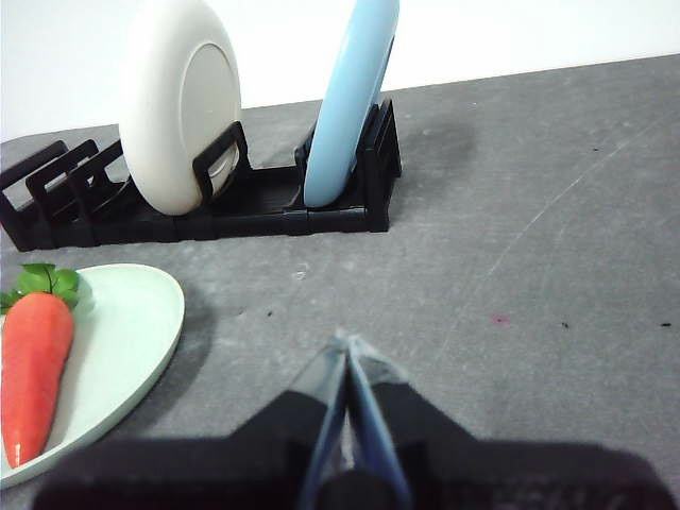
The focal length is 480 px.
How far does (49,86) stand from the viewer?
869mm

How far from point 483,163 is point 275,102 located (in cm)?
43.8

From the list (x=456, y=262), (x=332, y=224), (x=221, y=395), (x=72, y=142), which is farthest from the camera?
(x=72, y=142)

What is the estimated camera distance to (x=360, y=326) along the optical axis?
1.038 feet

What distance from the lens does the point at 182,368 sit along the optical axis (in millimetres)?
317

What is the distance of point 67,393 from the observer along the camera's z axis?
0.312 metres

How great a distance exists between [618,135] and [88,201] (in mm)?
526

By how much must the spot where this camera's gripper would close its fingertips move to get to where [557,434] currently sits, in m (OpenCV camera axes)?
(0.099, 0.060, 0.095)

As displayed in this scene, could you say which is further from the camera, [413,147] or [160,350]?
[413,147]

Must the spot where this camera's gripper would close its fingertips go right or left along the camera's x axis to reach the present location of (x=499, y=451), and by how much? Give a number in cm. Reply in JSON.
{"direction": "right", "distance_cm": 1.8}

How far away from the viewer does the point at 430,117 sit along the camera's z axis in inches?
24.04

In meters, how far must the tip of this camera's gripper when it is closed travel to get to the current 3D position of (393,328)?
0.179

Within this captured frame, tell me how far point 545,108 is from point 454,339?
388 millimetres

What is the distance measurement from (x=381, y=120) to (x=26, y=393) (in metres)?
0.315

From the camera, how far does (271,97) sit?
79.3cm

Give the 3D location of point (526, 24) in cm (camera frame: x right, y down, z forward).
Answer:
(24.2, -31.1, 65.5)

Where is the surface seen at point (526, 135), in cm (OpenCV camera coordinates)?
(18.9, -12.6, 51.1)

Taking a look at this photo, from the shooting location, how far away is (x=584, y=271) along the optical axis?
12.53 inches

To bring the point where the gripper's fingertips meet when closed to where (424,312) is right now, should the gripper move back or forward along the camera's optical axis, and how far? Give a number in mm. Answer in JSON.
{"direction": "forward", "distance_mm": 182}

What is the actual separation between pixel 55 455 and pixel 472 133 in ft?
1.577

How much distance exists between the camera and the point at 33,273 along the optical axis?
370 millimetres

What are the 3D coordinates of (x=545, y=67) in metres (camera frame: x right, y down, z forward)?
(0.278, -0.263, 0.681)

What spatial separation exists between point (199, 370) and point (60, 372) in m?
0.093

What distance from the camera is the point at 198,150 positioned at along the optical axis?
0.420m

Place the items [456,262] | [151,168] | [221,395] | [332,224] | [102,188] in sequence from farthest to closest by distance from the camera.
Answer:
[102,188] > [332,224] > [151,168] > [456,262] > [221,395]

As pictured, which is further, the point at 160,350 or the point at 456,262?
the point at 456,262

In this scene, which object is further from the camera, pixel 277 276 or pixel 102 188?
pixel 102 188
